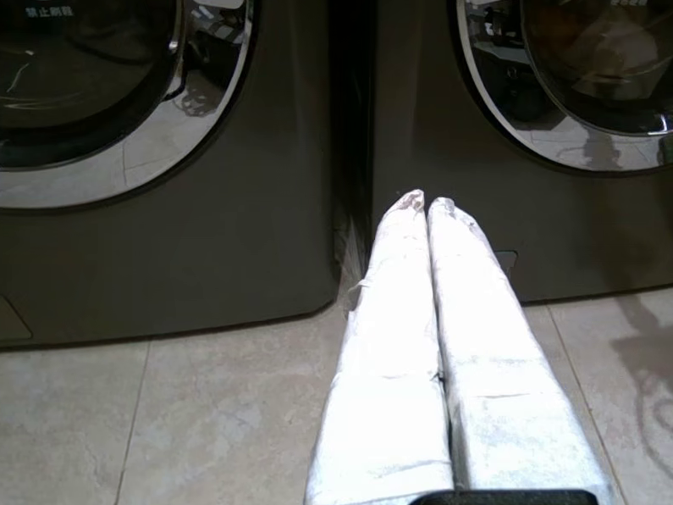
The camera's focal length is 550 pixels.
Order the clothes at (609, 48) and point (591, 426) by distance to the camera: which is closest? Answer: the clothes at (609, 48)
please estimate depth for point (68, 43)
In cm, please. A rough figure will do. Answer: 58 centimeters
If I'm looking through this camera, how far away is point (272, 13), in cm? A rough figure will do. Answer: 58 centimeters
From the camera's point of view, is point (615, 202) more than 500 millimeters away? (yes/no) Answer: yes
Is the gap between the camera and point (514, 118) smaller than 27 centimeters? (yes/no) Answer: no
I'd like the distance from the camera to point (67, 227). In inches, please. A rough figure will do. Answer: 29 inches
